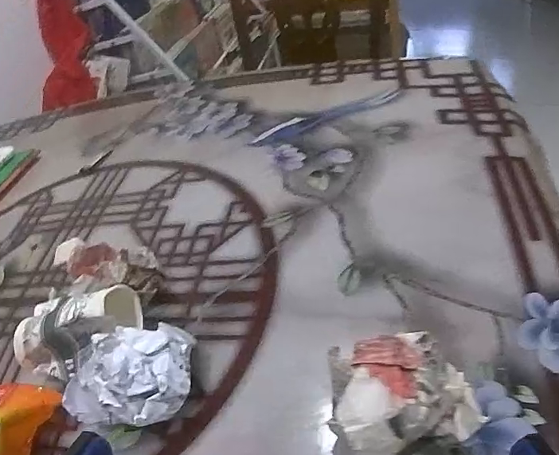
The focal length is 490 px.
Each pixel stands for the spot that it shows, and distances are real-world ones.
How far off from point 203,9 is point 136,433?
5.021ft

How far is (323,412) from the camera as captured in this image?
0.27 metres

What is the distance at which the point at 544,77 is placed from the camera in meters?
2.31

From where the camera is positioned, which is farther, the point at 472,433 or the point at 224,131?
the point at 224,131

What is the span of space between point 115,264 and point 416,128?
0.34 meters

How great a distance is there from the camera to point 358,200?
0.42 metres

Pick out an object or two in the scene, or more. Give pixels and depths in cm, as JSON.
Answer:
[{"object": "crumpled paper wad", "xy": [398, 405], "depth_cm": 20.0}, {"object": "silvery crumpled ball", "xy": [135, 373], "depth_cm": 25.8}, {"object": "paper cup", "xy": [95, 317], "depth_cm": 27.8}]

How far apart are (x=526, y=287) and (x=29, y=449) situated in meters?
0.36

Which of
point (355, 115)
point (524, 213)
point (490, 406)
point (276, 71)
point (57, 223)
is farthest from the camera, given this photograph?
point (276, 71)

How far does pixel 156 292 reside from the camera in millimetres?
376

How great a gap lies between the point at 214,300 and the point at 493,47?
2.96 m

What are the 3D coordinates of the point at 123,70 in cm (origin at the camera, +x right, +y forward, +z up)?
(-37.8, 111.7, 39.1)

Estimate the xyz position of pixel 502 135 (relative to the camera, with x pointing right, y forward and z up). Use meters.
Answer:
(0.230, 0.473, 0.103)

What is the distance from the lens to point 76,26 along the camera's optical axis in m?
1.04

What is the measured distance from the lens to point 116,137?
2.053 feet

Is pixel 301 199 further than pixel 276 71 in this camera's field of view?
No

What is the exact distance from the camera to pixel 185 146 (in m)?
0.56

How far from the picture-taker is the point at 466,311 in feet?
1.01
